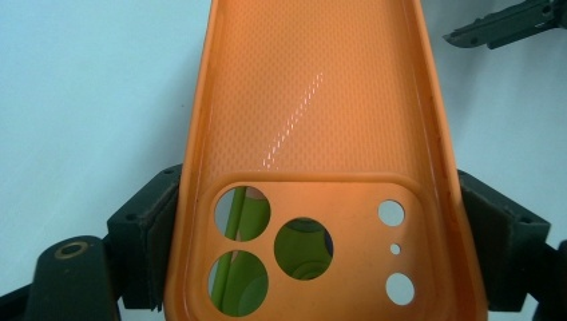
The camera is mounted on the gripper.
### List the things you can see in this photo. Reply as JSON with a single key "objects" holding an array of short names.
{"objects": ["orange phone case", "black gripper fingers", "dark pointed object", "green object seen through the holes", "pale surface"]}

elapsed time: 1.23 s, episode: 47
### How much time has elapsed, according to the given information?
1.23 s

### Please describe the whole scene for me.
An orange phone case with round camera cutouts sits between two black gripper fingers, above a pale surface. Something green shows through the larger holes in the case. A dark, pointed object is partly visible in the upper right corner.

### please estimate depth for point x=50, y=242
A rough figure will do.
15 centimetres

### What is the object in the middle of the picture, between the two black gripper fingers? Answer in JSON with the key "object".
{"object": "orange phone case"}

